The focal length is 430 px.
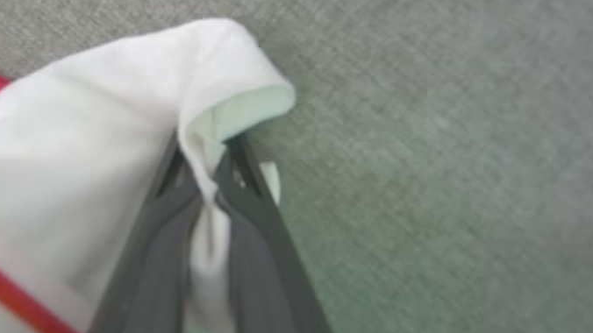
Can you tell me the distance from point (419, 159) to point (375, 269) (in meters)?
0.027

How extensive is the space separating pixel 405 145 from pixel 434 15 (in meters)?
0.029

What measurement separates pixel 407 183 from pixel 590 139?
4.5 cm

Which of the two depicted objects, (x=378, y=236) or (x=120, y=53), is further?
(x=378, y=236)

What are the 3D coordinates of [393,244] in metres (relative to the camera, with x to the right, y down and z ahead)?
(0.021, 0.017, 0.107)

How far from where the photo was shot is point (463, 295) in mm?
114

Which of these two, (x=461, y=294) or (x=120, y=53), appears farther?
(x=461, y=294)

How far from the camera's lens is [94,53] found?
0.081 metres

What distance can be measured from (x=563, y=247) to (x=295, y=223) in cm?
6.5

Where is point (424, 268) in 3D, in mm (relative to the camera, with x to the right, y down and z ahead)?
(28, 23, 110)

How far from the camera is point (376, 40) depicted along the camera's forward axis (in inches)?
3.79

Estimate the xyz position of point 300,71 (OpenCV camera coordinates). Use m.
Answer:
(0.001, -0.021, 0.094)

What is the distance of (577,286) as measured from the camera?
0.121 meters

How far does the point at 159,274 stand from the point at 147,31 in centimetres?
5.0

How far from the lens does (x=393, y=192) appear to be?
105 mm

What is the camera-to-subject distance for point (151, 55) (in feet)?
0.277

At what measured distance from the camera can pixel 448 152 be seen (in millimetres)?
106

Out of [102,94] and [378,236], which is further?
[378,236]

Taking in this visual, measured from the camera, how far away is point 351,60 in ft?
0.315

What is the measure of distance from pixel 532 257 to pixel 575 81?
4.2 centimetres

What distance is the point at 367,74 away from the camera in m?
0.097
